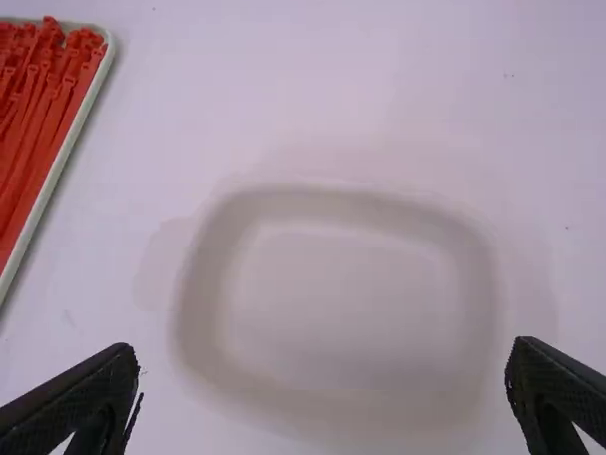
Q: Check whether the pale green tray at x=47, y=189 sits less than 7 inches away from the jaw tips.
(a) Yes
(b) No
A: (b) No
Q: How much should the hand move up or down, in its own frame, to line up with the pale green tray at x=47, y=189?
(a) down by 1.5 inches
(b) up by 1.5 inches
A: (a) down by 1.5 inches
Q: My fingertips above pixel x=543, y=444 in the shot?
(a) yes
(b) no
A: (a) yes
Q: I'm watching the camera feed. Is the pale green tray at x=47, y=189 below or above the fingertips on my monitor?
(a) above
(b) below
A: (a) above
